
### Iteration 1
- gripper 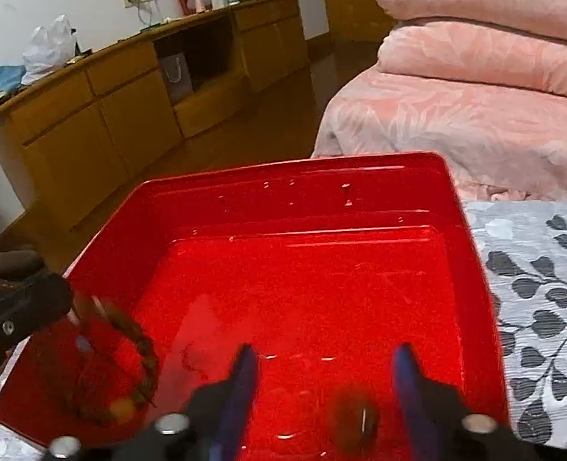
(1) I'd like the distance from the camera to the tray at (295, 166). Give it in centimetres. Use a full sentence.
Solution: The distance from the camera to the tray at (295, 166) is 27.3cm.
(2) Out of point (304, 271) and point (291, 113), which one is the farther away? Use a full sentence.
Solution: For point (304, 271) versus point (291, 113), the deeper object is point (291, 113).
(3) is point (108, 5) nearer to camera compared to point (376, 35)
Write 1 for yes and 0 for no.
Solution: 1
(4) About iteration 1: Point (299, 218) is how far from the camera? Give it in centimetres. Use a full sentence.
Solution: The camera is separated from point (299, 218) by 30.0cm.

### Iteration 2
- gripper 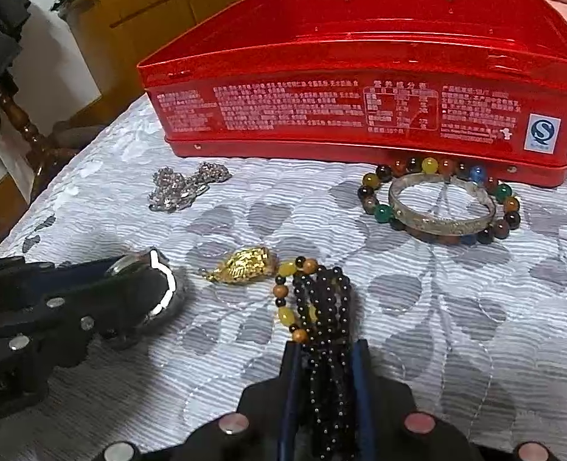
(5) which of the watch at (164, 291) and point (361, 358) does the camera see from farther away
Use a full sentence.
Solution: Of the watch at (164, 291) and point (361, 358), the one farther from the camera is the watch at (164, 291).
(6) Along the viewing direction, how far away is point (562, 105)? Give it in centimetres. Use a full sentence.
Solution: Point (562, 105) is at a depth of 11.9cm.
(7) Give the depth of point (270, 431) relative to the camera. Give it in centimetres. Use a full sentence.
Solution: The estimated depth of point (270, 431) from the camera is 7.4cm.

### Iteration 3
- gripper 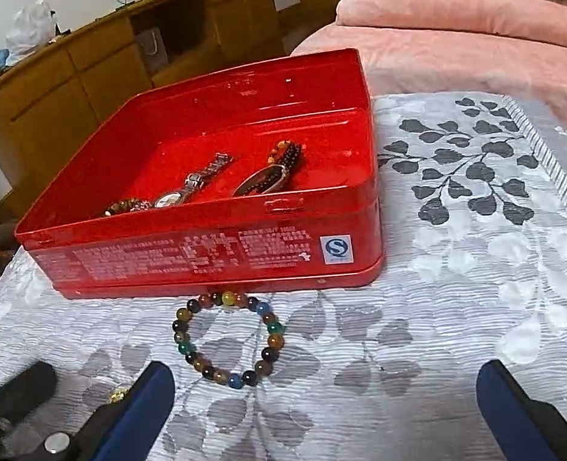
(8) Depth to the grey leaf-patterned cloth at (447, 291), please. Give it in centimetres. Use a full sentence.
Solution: From the viewpoint of this photo, the grey leaf-patterned cloth at (447, 291) is 18.5cm away.
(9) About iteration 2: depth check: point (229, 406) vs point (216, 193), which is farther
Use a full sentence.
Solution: Between point (229, 406) and point (216, 193), the more distant from the lens is point (216, 193).

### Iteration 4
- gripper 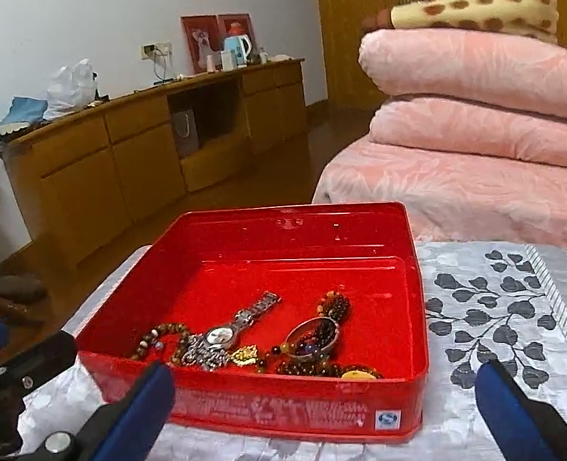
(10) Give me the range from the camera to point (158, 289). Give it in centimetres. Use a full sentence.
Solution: The distance from the camera to point (158, 289) comes out to 36.0cm.
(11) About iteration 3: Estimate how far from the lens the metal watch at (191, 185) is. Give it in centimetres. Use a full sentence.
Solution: In camera coordinates, the metal watch at (191, 185) has a depth of 31.1cm.
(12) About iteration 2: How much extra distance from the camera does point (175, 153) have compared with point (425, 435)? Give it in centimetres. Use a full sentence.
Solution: Taking point (425, 435) as the reference, point (175, 153) is farther away by 17.8cm.
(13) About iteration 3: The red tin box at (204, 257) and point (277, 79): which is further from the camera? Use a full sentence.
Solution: Measured from the camera, the farther of the red tin box at (204, 257) and point (277, 79) is point (277, 79).
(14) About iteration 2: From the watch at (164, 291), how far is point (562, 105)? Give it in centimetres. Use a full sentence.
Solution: The Euclidean distance from the watch at (164, 291) to point (562, 105) measures 18.4cm.
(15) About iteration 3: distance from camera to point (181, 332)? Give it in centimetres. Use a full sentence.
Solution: From the look of it, point (181, 332) is 20.3cm from the camera.
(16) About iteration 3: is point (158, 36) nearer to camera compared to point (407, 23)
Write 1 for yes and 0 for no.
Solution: 0
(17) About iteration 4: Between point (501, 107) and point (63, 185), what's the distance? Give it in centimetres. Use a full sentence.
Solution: The Euclidean distance from point (501, 107) to point (63, 185) measures 157.7cm.
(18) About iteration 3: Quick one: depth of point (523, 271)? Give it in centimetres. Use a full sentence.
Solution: The photo places point (523, 271) at a depth of 18.0cm.
